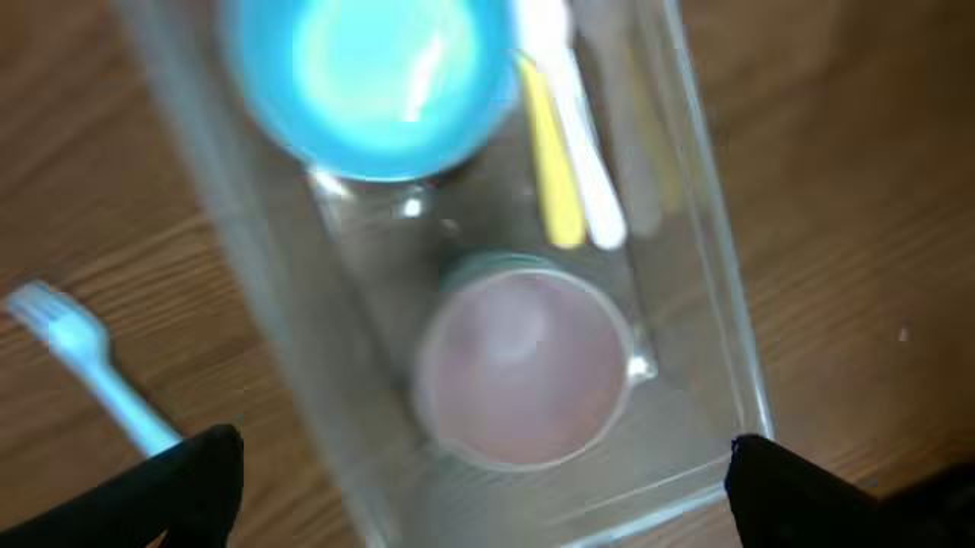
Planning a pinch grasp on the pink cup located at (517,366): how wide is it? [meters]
0.078 m or so.
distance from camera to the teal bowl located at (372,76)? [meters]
0.254 m, roughly.
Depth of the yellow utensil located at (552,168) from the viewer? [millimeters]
277 mm.
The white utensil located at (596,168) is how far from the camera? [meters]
The camera is 0.279 m from the white utensil located at (596,168).
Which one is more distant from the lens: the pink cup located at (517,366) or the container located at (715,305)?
The container, it's more distant.
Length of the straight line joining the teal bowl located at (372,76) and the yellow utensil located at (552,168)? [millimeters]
About 107 mm, straight-line.
